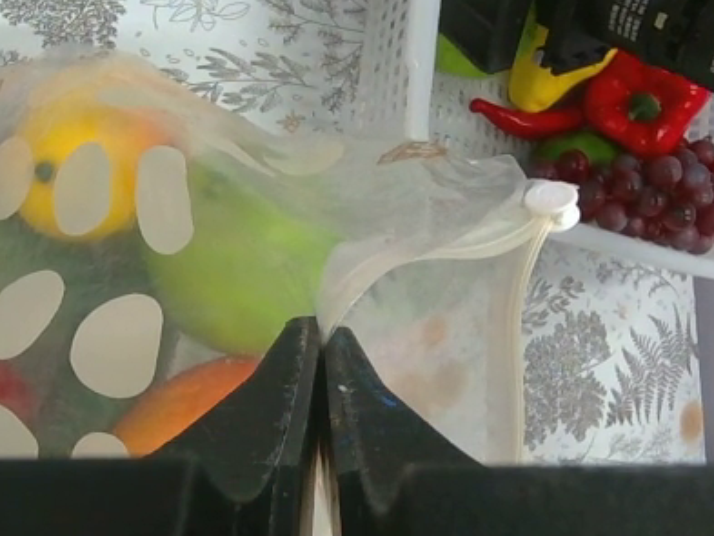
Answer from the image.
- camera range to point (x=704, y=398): 0.750 meters
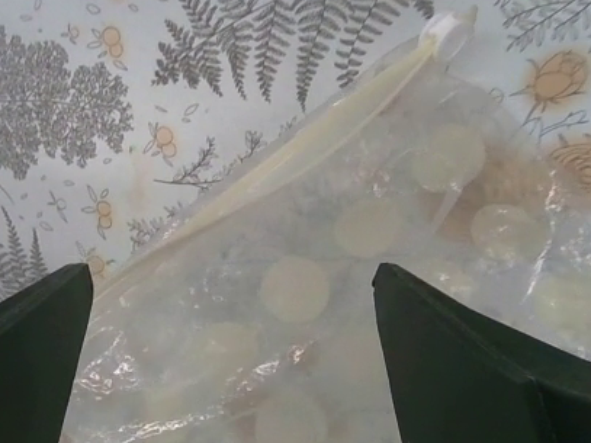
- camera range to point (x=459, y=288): 0.256 meters
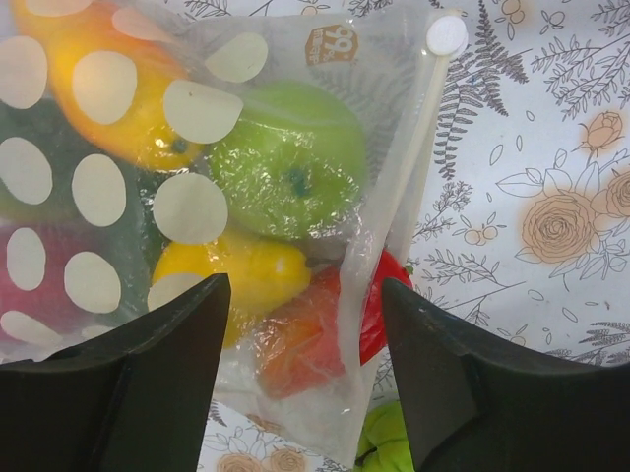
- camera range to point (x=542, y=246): 0.228 meters
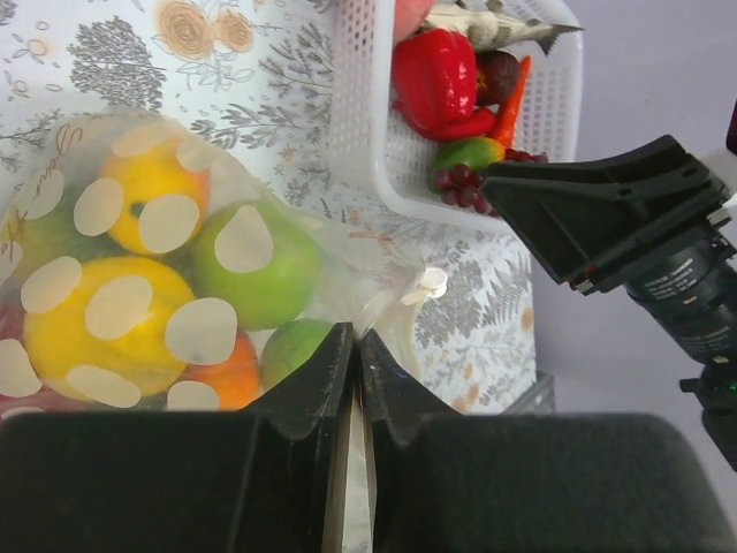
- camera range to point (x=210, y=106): 0.343 meters
